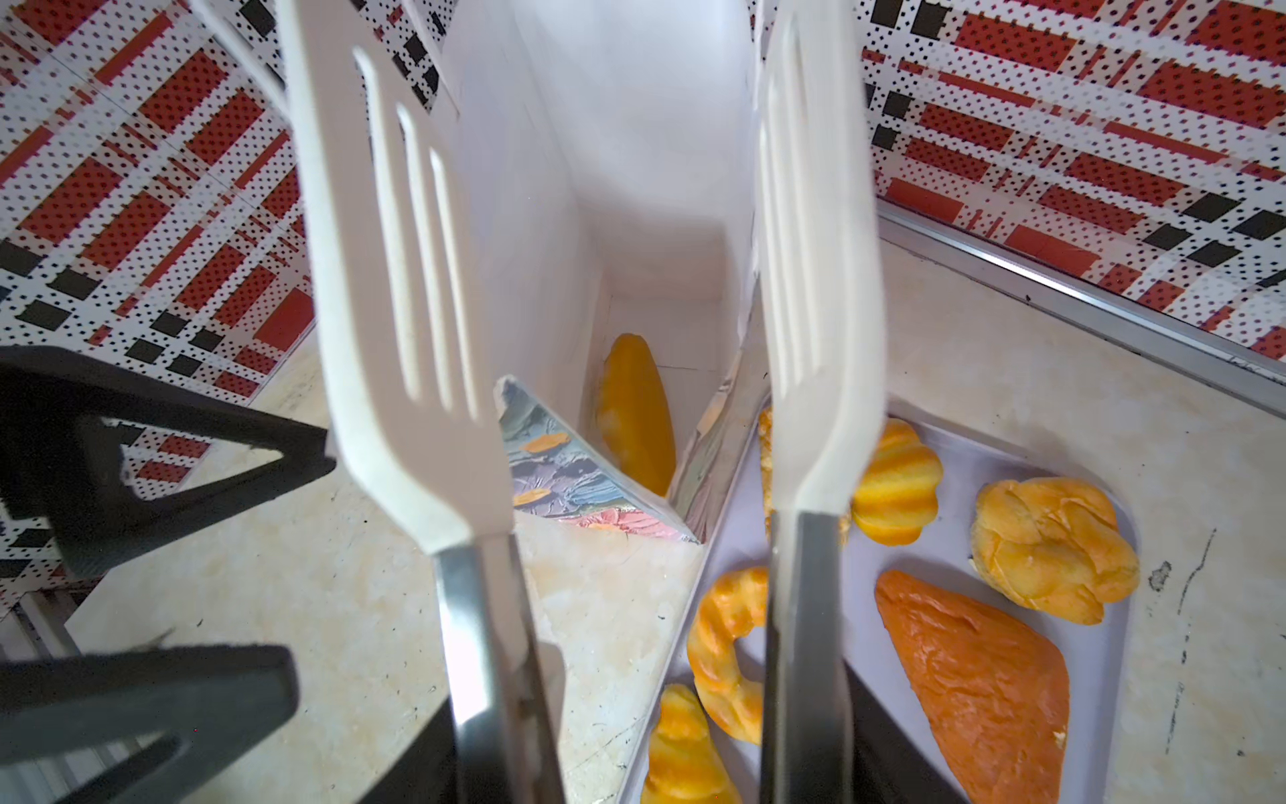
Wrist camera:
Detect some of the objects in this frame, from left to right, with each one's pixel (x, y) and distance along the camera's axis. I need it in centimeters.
round golden bread: [685, 766], 28.5 cm
yellow ring-shaped bread: [736, 604], 31.8 cm
orange triangular bread: [992, 691], 26.7 cm
round golden bread: [1055, 547], 28.4 cm
white tray: [1092, 655], 29.9 cm

